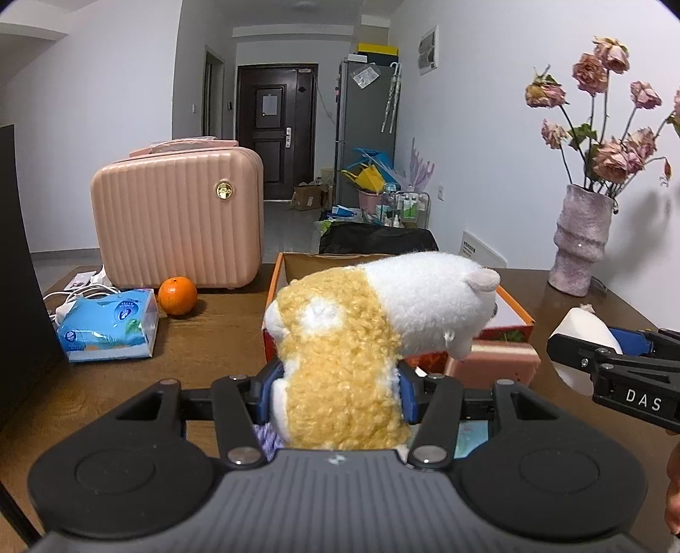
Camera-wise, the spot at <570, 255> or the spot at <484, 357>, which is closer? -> It looks like the spot at <484, 357> is nearer.
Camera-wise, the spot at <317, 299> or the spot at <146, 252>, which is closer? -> It looks like the spot at <317, 299> is nearer.
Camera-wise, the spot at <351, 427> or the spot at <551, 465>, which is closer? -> It looks like the spot at <551, 465> is nearer.
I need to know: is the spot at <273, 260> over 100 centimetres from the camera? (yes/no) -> yes
